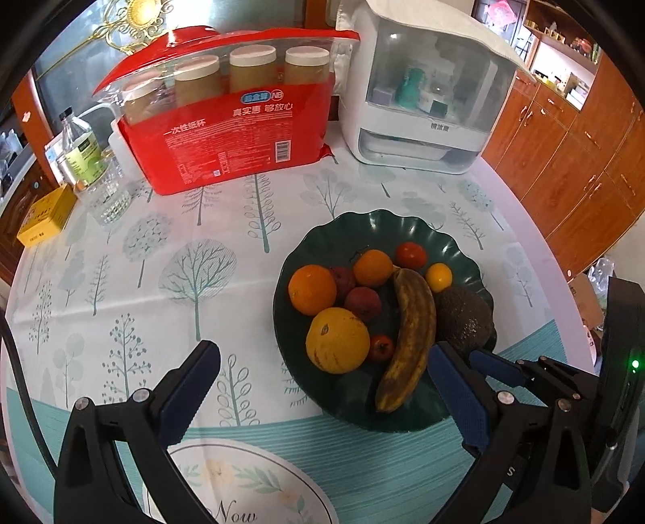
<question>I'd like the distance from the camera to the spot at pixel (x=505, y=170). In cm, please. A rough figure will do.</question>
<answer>about 140 cm</answer>
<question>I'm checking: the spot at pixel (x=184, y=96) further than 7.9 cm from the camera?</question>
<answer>yes</answer>
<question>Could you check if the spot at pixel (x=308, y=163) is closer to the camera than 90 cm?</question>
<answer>yes</answer>
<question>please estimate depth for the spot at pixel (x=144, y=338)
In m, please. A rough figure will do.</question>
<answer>about 0.22 m</answer>
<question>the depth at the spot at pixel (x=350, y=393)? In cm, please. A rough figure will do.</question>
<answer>about 20 cm</answer>
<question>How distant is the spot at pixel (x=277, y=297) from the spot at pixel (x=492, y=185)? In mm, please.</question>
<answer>about 479 mm</answer>
